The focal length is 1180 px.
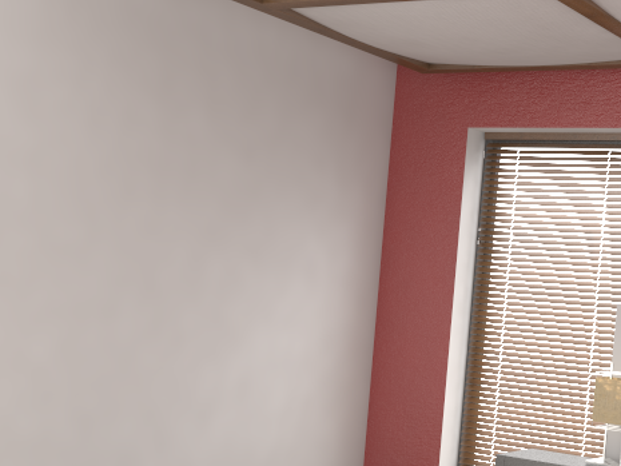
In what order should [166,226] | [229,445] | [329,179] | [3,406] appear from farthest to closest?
[329,179]
[229,445]
[166,226]
[3,406]

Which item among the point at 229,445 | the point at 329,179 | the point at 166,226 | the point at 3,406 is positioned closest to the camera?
the point at 3,406

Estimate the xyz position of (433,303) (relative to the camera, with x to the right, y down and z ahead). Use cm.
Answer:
(68, 39, 656)

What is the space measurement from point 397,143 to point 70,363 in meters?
2.57

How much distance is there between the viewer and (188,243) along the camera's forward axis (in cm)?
552

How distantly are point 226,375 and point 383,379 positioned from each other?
4.16ft

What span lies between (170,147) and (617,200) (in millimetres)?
2361

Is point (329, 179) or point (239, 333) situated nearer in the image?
point (239, 333)

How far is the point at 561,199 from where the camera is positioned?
632 centimetres

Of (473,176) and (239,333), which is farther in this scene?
(473,176)

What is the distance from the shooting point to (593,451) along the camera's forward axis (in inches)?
240

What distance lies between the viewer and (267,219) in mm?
5961

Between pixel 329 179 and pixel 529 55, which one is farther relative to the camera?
pixel 329 179

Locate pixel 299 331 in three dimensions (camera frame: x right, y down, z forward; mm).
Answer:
(-55, 518, 6208)

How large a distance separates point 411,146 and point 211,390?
6.35ft

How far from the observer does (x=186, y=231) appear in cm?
549

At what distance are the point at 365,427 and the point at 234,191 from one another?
5.83 ft

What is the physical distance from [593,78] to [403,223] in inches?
53.1

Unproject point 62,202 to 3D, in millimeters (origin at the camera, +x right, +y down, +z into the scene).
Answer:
(-996, -119, 4915)

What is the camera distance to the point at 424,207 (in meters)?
6.65

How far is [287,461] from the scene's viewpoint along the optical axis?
617 centimetres

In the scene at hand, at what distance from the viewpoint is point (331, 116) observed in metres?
6.35

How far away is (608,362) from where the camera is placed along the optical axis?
242 inches
